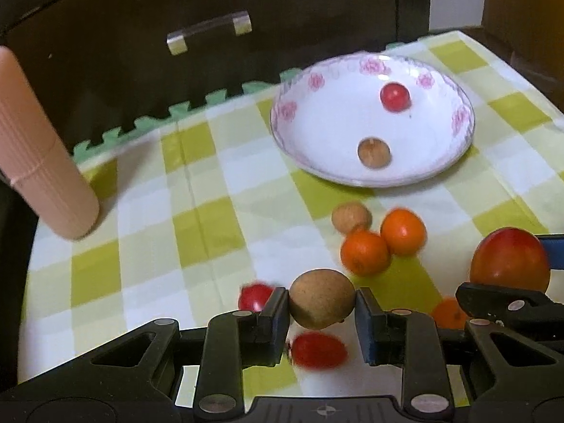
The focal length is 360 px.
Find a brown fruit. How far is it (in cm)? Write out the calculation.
Location: (373, 150)
Endpoints: (358, 153), (390, 153)
Span in pixels = 390 - 358 = 32 px
True span ≈ 2.7 cm
Depth = focal length · true span / span in pixels = 360 · 2.7 / 32 = 30.4 cm
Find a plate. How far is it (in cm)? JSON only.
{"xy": [330, 107], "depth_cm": 35.4}
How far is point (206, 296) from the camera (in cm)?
25.3
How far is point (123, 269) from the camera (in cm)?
26.9
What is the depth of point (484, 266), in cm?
16.0
